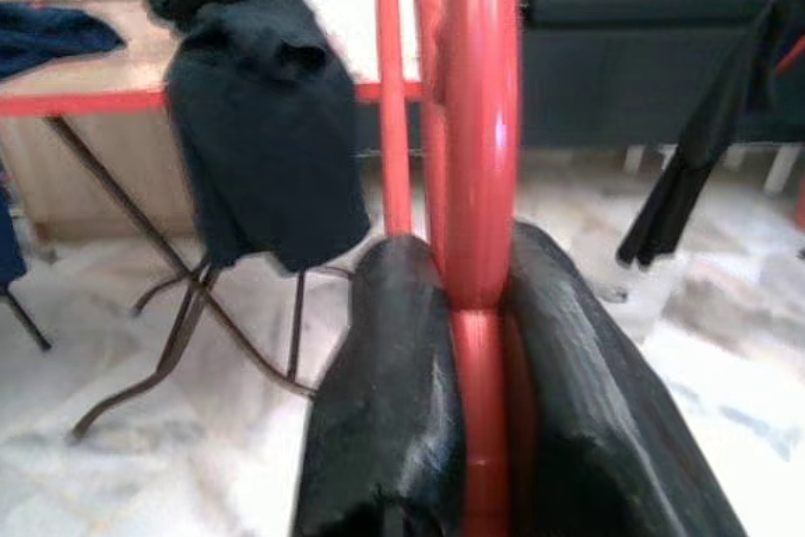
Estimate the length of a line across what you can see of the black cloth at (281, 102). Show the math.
Actual size ≈ 16.6 cm
Endpoints: (175, 124), (353, 88)
Size in the image = √((353 − 175)² + (124 − 88)²) = 182 px
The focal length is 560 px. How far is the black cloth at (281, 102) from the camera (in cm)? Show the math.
Distance from the camera = focal length × actual size ÷ size in the image = 560 × 16.6 ÷ 182 = 51.1 cm
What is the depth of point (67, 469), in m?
1.003
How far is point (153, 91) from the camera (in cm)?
53.4
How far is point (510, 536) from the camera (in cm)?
6.9
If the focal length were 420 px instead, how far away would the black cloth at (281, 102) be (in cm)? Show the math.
Distance from the camera = focal length × actual size ÷ size in the image = 420 × 16.6 ÷ 182 = 38.3 cm
